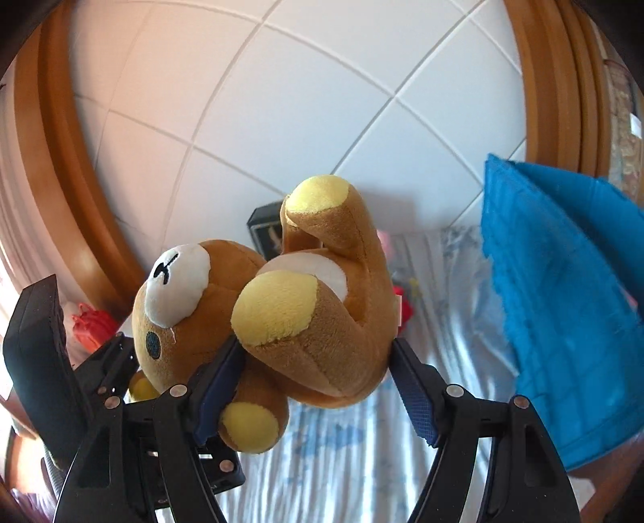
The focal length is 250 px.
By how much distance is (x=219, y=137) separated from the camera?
610 mm

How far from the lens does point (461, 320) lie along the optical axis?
1.466 ft

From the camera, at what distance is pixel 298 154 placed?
649 millimetres

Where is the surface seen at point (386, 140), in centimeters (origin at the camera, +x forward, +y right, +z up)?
(61.6, 19.7, 38.2)

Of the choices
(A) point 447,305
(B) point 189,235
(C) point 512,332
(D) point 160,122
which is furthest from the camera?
(B) point 189,235

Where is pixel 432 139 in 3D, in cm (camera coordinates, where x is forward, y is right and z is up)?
(59.9, 34.1, 39.9)

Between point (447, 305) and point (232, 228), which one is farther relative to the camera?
point (232, 228)

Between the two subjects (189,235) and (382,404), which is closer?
(382,404)

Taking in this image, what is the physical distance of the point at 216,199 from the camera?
73.1 centimetres

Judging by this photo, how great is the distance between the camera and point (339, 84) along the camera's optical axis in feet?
1.712

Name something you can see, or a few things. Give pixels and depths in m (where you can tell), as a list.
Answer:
- blue fabric container (564,302)
- red bag (91,326)
- striped cloth (342,462): 0.307 m
- bear (322,322)

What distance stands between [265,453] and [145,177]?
881 mm

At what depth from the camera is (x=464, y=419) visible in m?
0.055

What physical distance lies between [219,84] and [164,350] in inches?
28.83

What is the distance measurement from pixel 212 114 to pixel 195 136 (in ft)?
0.281

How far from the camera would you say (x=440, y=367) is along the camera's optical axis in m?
0.389

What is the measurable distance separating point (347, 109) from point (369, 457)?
0.780m

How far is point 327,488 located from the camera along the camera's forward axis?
0.275 meters
